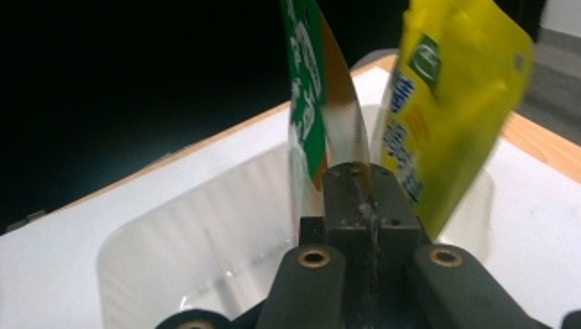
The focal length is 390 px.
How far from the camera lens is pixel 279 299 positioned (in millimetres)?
61

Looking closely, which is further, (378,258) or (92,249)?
(92,249)

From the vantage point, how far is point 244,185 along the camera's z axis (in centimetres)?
29.6

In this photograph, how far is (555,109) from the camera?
131.3 cm

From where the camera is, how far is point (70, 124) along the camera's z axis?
1.185 m

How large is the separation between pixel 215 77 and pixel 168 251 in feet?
3.627

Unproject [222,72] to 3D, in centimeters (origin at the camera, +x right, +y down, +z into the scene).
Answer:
(-22.3, -30.7, 132.7)

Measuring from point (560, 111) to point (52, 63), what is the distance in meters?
1.596

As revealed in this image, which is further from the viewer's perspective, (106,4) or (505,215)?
(106,4)

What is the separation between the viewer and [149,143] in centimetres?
135.0

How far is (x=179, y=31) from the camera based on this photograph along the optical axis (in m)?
1.183

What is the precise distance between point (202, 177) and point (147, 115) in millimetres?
928

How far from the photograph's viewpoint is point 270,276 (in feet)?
1.050

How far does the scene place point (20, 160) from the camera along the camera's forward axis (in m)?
1.174

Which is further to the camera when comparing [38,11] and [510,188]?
[38,11]

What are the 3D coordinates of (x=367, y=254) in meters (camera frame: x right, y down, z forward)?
(0.016, 0.019, 0.079)

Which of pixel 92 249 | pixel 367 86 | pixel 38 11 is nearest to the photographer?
pixel 92 249

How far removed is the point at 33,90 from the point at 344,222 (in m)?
1.239

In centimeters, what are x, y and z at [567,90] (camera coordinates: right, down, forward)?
(103.7, -27.9, 137.3)

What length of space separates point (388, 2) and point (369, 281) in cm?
156.2

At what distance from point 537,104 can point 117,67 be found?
55.60 inches

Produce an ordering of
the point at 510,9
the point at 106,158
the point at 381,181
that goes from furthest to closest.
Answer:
1. the point at 106,158
2. the point at 510,9
3. the point at 381,181

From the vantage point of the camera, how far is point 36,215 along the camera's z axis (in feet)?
4.209
